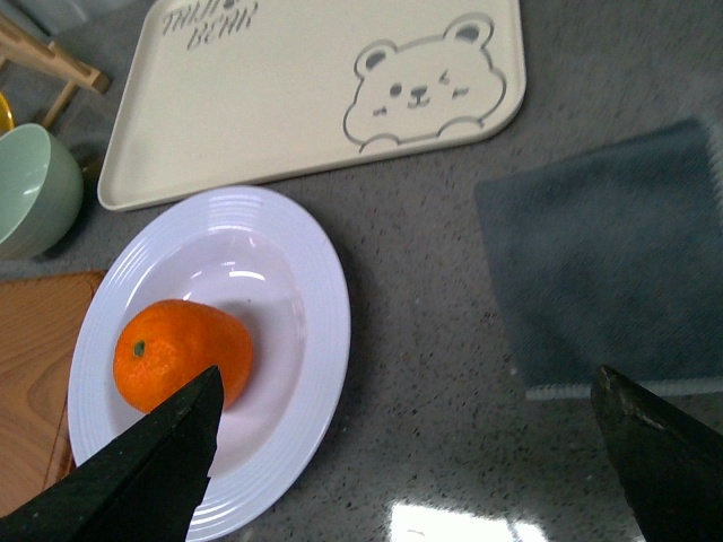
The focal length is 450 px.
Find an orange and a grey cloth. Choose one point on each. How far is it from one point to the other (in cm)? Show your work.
Orange: at (174, 339), depth ≈ 23.7 cm
Grey cloth: at (603, 239), depth ≈ 22.4 cm
Gap in the image plane ≈ 22.7 cm
Depth gap = 23.7 − 22.4 = 1.3 cm
Straight-line distance = √(gap in the image plane² + depth gap²) = √(22.7² + 1.3²) = 22.7 cm
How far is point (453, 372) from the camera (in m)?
0.242
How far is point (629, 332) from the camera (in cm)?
20.7
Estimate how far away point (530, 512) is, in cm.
20.7
